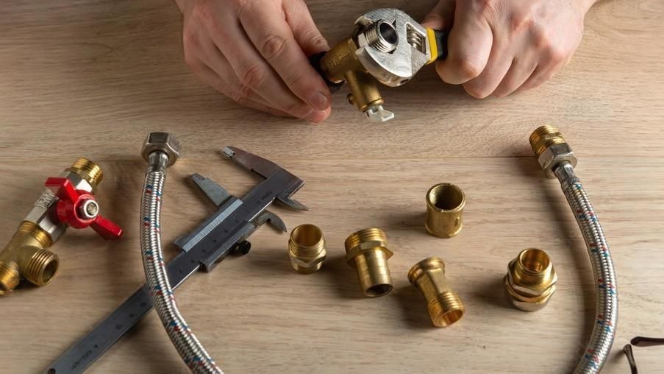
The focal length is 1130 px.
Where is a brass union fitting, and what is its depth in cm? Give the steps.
Position in the image: (437, 291)
Endpoints: (421, 260), (452, 322)
Span in the image = √((452 - 421)² + (322 - 260)²) = 69 px
True span ≈ 4.4 cm
Depth = focal length · true span / span in the image = 1130 · 4.4 / 69 = 72.1 cm
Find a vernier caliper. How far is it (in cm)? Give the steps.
Position in the image: (196, 249)
Endpoints: (55, 373), (284, 170)
Span in the image = √((284 - 55)² + (373 - 170)²) = 306 px
True span ≈ 20.7 cm
Depth = focal length · true span / span in the image = 1130 · 20.7 / 306 = 76.4 cm
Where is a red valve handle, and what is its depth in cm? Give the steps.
Position in the image: (76, 207)
Endpoints: (45, 181), (115, 238)
Span in the image = √((115 - 45)² + (238 - 181)²) = 90 px
True span ≈ 6.1 cm
Depth = focal length · true span / span in the image = 1130 · 6.1 / 90 = 76.6 cm
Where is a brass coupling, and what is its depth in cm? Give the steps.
Position in the image: (370, 260)
Endpoints: (362, 230), (379, 295)
Span in the image = √((379 - 362)² + (295 - 230)²) = 67 px
True span ≈ 4.4 cm
Depth = focal length · true span / span in the image = 1130 · 4.4 / 67 = 74.2 cm
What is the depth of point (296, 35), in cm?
81.8
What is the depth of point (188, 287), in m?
0.749
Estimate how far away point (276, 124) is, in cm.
84.2
